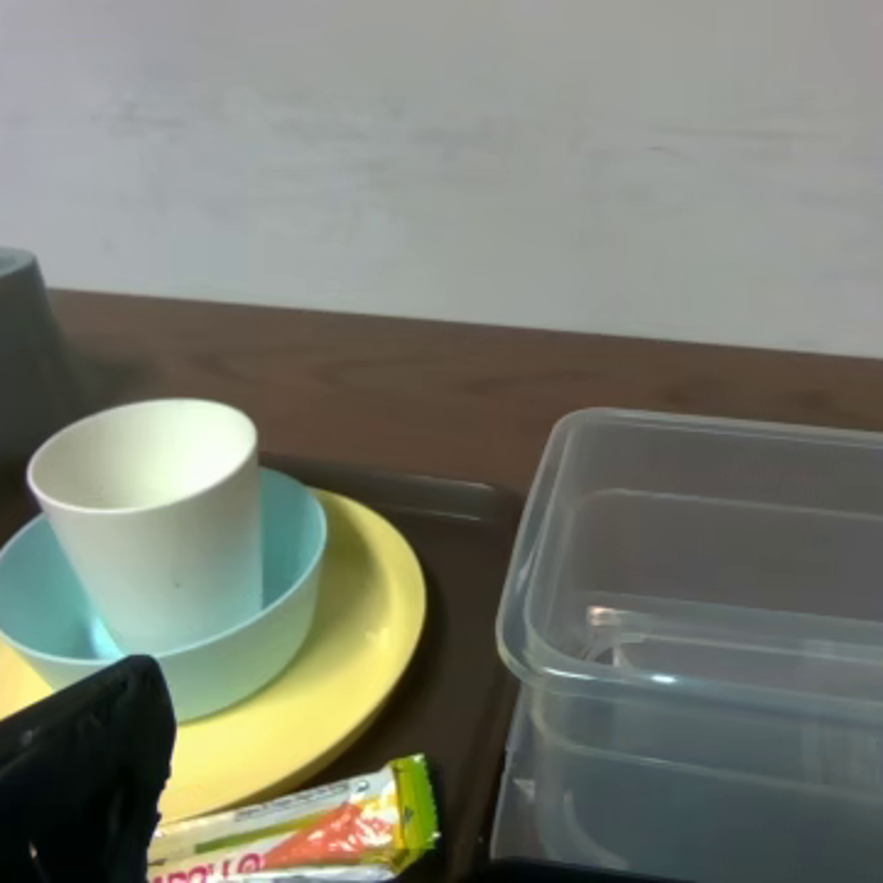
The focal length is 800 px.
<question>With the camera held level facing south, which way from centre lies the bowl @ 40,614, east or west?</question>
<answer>east</answer>
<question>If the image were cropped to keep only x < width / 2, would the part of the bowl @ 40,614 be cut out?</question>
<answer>no</answer>
